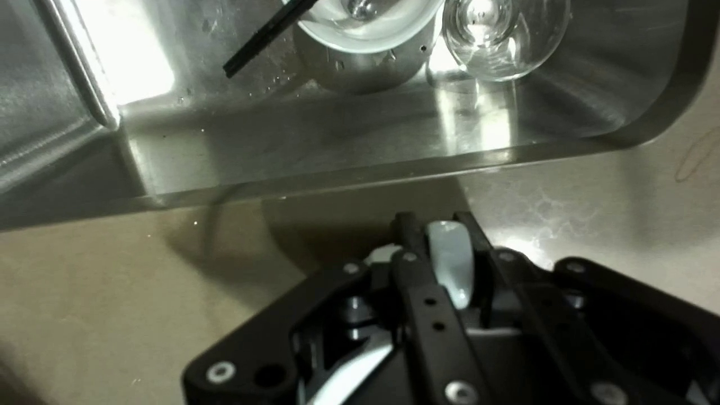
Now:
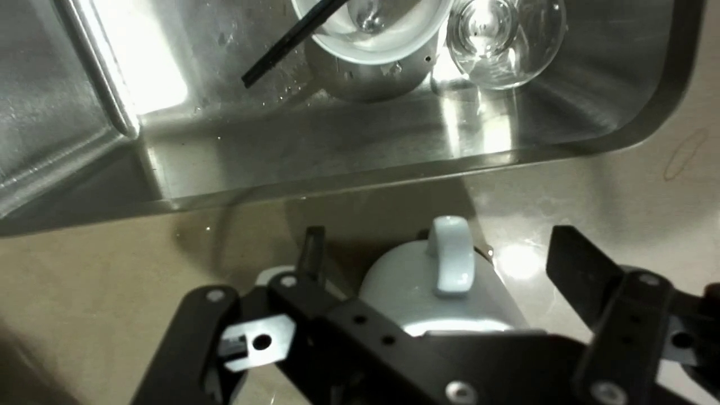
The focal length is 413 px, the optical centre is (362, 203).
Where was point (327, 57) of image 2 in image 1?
[316, 46]
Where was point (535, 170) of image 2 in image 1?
[536, 169]
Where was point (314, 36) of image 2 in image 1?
[300, 22]
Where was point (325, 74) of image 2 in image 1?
[315, 64]
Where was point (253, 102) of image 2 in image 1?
[240, 93]
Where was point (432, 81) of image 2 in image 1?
[427, 72]
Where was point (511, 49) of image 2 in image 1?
[511, 39]
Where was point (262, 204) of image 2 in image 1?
[239, 204]
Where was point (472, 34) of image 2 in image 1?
[470, 22]
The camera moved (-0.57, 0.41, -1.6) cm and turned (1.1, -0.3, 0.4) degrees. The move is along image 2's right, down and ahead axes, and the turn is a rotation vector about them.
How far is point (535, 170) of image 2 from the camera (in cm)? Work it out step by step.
Same point in image 1: (536, 169)
Lens distortion: small
Corrected for the turn = (536, 169) rotated by (-1.1, 0.3, -0.4) degrees = (538, 176)
Shift in y = 176 − 170 = 6 px, too small to triangulate
Depth ≈ 19.7 cm
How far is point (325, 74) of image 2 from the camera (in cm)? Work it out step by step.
Same point in image 1: (315, 64)
Lens distortion: small
Corrected for the turn = (315, 64) rotated by (-1.1, 0.3, -0.4) degrees = (317, 73)
Shift in x = 317 − 325 = -8 px, too small to triangulate
Depth ≈ 36.5 cm
